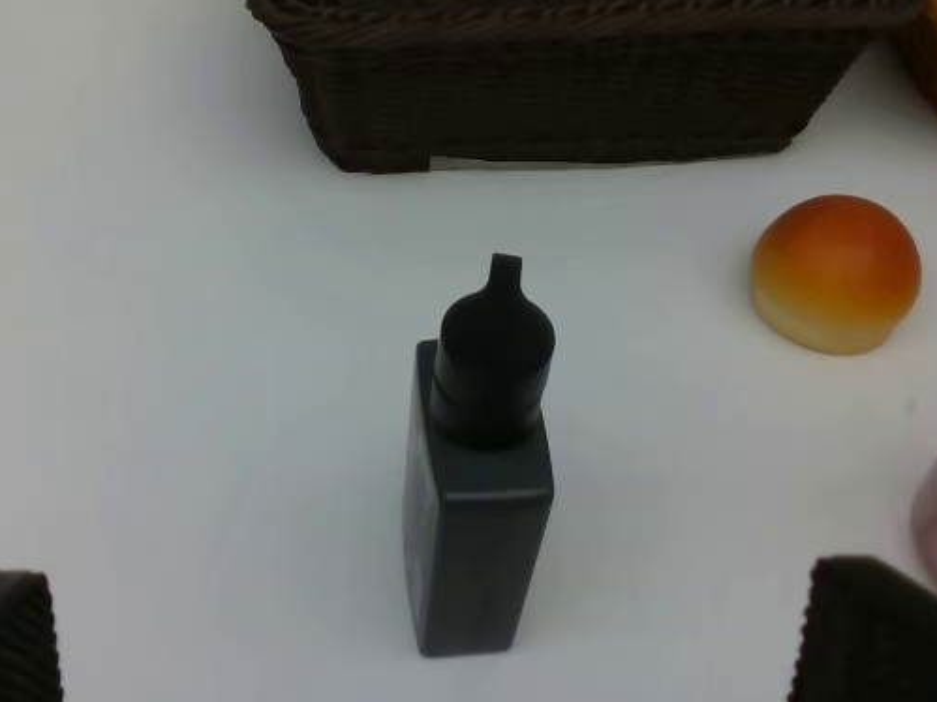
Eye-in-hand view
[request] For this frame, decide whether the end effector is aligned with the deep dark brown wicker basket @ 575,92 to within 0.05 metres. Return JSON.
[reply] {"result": false}
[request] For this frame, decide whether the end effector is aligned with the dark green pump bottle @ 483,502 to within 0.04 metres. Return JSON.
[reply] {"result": false}
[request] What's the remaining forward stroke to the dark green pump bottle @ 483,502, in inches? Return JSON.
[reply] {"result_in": 5.9}
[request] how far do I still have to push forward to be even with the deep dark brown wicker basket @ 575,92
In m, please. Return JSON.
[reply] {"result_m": 0.391}
